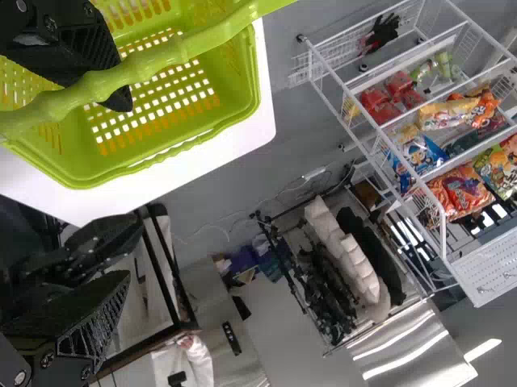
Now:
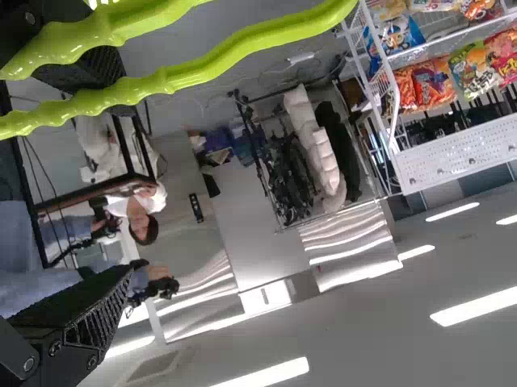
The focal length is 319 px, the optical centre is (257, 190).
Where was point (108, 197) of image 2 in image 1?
[153, 353]
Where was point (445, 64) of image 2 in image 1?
[472, 169]
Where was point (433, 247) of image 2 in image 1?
[499, 341]
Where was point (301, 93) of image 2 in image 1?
[320, 204]
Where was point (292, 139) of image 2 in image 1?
[320, 249]
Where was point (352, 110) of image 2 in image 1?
[371, 210]
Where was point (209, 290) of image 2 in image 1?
out of view
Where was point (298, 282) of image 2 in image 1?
out of view
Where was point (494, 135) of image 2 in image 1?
out of view
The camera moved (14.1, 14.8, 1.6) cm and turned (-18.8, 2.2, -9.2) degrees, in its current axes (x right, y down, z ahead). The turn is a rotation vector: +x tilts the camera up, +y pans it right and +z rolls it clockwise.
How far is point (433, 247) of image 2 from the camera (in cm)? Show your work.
In image 1: (499, 341)
Lens distortion: small
Corrected for the turn = (499, 341) rotated by (18.8, -2.2, 9.2) degrees = (441, 255)
Parallax in x = 441 − 433 = 8 px, too small to triangulate
Depth ≈ 492.7 cm
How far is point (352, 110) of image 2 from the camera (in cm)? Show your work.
In image 1: (371, 210)
Lens distortion: small
Corrected for the turn = (371, 210) rotated by (18.8, -2.2, 9.2) degrees = (364, 122)
Parallax in x = 364 − 352 = 12 px
Pixels from centre = 364 − 257 = 107 px
Depth = (focal length × move right − pixels from centre × move ahead) / parallax = (319 × 14.1 − 107 × 1.6) / 12 = (4497.9 − 171.2) / 12 = 4326.7 / 12 = 360.6 cm
